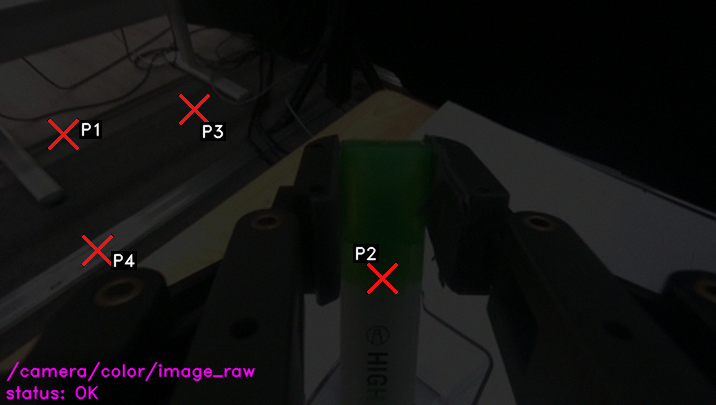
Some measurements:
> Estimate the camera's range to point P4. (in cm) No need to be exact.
103 centimeters
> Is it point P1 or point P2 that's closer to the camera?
point P2
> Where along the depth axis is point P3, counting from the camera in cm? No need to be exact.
154 centimeters
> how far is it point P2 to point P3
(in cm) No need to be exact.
164 centimeters
